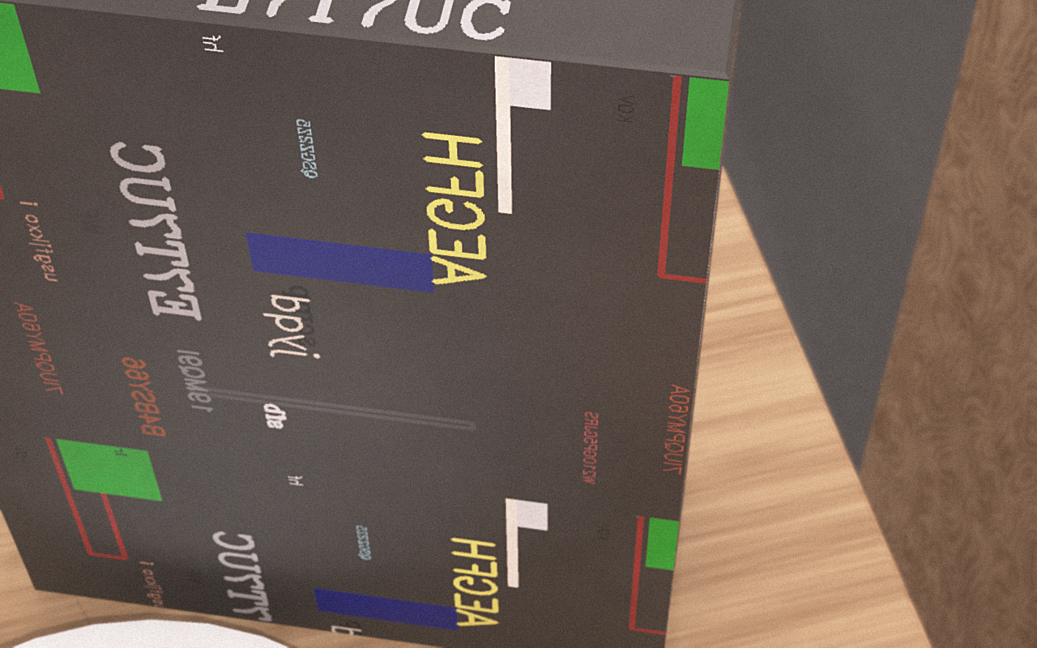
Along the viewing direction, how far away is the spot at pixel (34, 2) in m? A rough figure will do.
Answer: 0.32 m
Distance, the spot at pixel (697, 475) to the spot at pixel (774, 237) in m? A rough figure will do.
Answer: 1.14 m
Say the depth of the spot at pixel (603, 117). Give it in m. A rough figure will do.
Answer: 0.32 m
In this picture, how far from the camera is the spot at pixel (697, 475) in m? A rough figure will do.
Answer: 0.51 m
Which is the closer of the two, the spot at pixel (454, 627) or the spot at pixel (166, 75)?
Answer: The spot at pixel (166, 75)
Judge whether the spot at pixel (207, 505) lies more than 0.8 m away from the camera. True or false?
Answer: False
